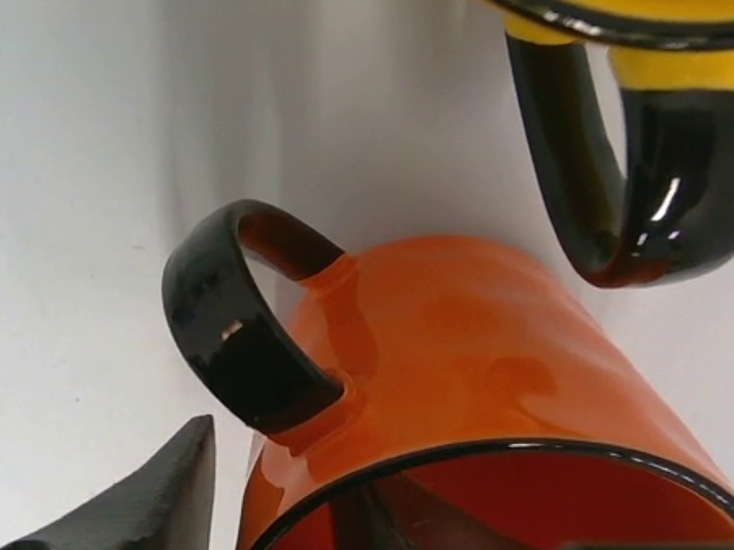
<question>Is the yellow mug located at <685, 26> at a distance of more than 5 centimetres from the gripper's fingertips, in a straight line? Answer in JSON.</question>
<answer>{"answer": true}</answer>
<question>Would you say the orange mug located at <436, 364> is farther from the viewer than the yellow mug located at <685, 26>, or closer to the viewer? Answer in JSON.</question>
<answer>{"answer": "farther"}</answer>
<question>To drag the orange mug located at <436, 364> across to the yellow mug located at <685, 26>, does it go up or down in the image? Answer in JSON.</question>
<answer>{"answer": "up"}</answer>
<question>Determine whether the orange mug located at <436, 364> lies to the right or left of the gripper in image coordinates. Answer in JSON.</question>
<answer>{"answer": "right"}</answer>
